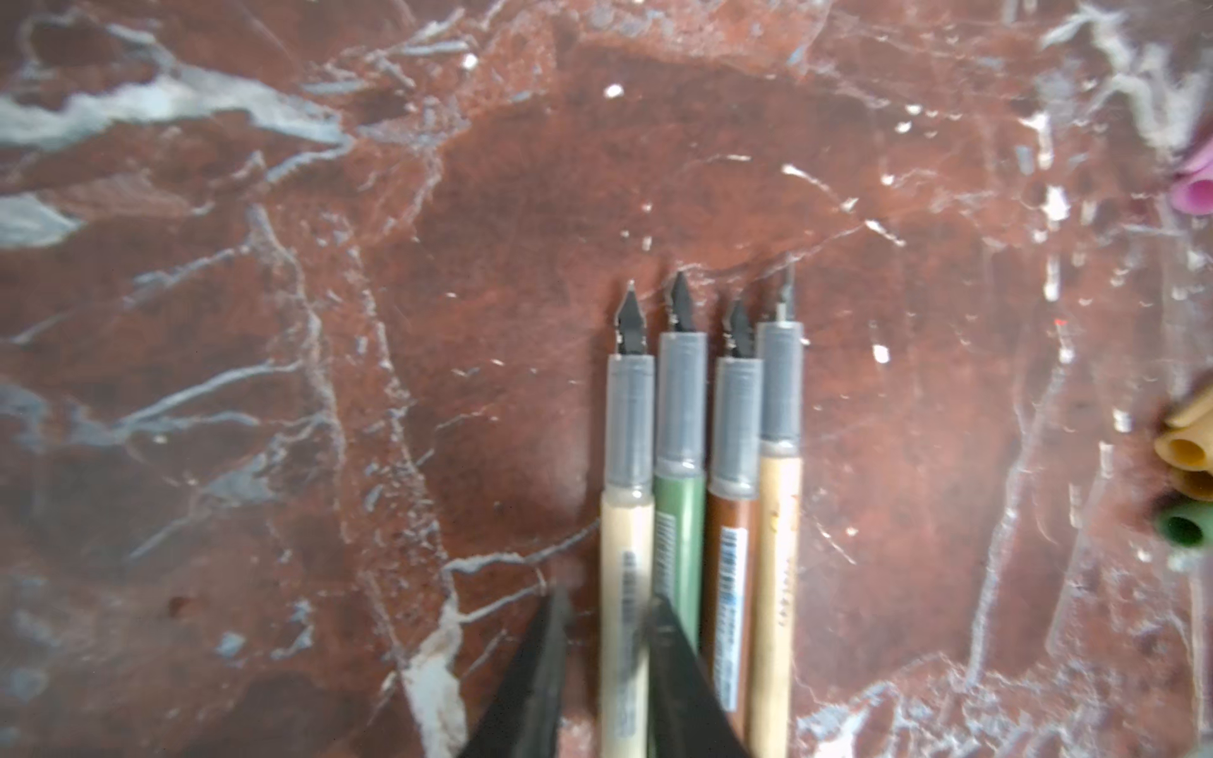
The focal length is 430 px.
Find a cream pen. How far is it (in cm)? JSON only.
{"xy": [627, 525], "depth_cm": 9.4}
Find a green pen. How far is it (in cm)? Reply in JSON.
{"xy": [680, 525], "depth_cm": 9.8}
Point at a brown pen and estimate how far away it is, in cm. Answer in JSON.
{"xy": [731, 558], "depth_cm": 10.2}
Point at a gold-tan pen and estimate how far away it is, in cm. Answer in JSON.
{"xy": [778, 558], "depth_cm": 10.6}
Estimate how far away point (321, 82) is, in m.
0.080
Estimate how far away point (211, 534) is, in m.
0.080
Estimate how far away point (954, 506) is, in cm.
13.5
